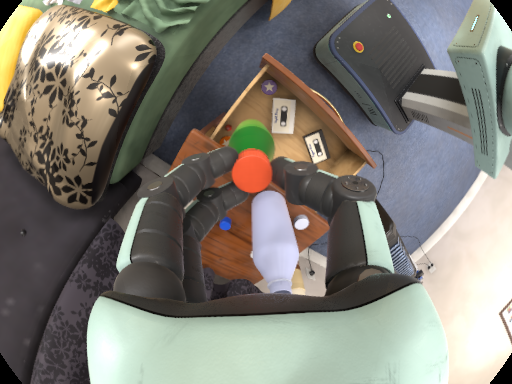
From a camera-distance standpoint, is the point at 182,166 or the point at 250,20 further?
the point at 250,20

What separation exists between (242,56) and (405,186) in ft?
4.608

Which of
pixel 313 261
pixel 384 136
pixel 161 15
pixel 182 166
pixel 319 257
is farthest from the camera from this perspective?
pixel 319 257

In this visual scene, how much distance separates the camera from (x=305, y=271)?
3.608ft

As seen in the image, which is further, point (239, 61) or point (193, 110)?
point (193, 110)

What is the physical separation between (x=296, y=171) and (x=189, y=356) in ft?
0.372

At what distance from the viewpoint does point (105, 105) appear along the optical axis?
0.767 feet

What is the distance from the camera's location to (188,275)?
3.03 inches

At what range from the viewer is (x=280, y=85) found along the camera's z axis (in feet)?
1.426

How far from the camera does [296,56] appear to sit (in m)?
0.680

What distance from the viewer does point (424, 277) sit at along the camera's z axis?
4.257ft

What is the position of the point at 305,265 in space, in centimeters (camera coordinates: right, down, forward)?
(34.1, 50.7, 115.6)

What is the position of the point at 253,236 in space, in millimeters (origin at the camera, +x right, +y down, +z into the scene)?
(-5, 80, 322)

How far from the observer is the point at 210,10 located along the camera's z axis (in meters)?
0.264

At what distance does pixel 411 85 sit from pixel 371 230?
34.86 inches

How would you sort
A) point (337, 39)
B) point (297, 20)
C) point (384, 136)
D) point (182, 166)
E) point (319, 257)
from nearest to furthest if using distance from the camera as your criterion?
1. point (182, 166)
2. point (337, 39)
3. point (297, 20)
4. point (384, 136)
5. point (319, 257)

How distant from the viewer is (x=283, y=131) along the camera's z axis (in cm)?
49.2

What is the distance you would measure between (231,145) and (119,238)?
0.478m

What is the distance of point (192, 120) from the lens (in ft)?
2.732

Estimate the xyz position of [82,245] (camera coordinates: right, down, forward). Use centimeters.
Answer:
(-46.1, 14.2, 31.2)

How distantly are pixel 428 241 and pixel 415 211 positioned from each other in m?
0.813

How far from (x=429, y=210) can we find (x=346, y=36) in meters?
1.788

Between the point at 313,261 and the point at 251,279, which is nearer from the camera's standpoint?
the point at 251,279
